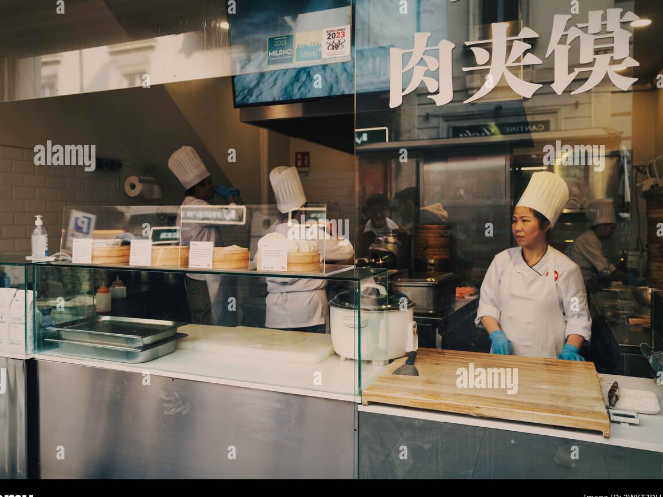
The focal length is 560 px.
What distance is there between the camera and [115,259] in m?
1.99

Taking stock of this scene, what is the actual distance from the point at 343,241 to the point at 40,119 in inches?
99.2

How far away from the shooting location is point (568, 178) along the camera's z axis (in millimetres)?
2541

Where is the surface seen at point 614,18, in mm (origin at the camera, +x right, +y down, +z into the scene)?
(1174, -955, 2380)

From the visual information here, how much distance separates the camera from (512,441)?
1.40 metres

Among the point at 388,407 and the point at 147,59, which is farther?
the point at 147,59

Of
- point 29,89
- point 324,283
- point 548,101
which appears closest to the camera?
point 324,283

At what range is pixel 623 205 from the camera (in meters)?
2.46

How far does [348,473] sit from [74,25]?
8.86 feet

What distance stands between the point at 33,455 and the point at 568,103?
2592mm

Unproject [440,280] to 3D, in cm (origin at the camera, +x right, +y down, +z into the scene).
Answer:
(53, 16, 274)

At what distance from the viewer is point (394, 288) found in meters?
2.79

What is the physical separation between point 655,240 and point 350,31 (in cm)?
166

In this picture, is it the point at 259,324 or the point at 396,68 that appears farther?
the point at 396,68

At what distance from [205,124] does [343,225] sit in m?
1.51

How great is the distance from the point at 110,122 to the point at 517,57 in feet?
9.78

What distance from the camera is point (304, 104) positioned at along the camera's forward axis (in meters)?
3.16

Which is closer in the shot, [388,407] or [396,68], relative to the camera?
[388,407]

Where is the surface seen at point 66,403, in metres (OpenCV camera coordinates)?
(-0.95, 0.55, 1.99)

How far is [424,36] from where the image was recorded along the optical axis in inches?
104

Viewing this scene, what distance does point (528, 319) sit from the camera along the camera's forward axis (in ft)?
8.62

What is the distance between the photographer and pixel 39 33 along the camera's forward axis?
9.96 feet

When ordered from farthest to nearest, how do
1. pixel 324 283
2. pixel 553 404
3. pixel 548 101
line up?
1. pixel 548 101
2. pixel 324 283
3. pixel 553 404
